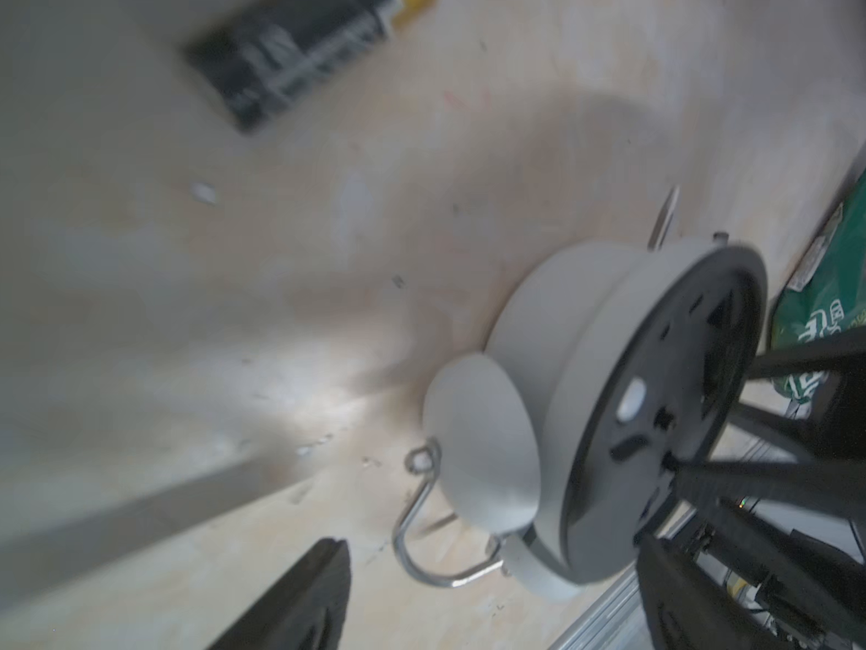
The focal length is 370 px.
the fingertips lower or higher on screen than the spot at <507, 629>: higher
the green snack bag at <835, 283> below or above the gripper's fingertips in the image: above
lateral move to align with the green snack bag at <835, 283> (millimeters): right: 308
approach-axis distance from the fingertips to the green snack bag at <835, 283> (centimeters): 24
